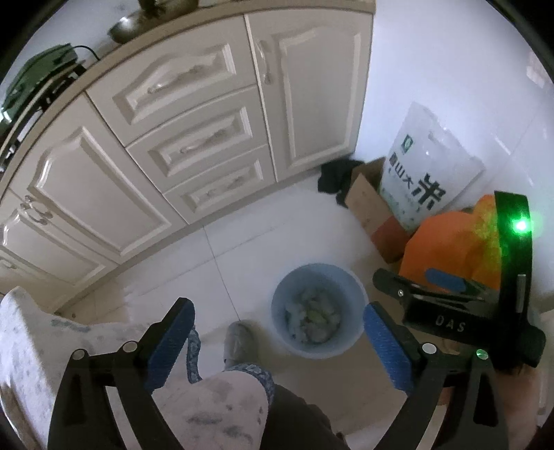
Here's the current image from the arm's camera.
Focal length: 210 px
The spot at (459, 199) to the spot at (164, 148), how far? In cm, please. Digits only.
68.0
Can the camera see the white tile floor right now? Yes or no?
yes
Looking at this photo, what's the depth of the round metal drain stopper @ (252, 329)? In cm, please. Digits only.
can't see any round metal drain stopper
Check whether the distance from the camera to the spot at (195, 93) exceeds 80 centimetres. Yes or no?
no
